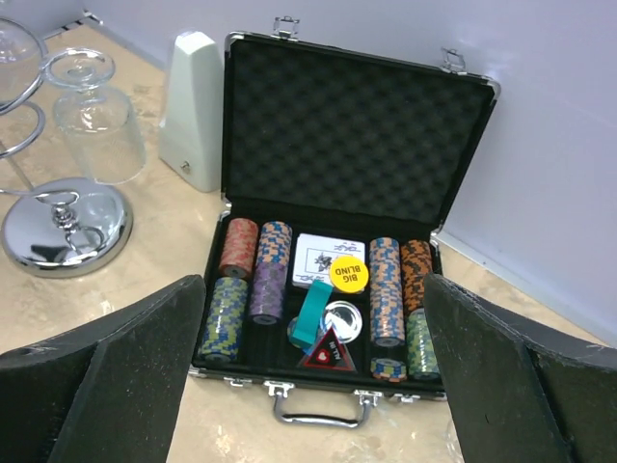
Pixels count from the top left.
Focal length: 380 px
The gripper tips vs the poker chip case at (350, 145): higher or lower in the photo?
lower
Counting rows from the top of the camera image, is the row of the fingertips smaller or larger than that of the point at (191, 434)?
smaller
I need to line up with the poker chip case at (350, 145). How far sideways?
4 centimetres to the right
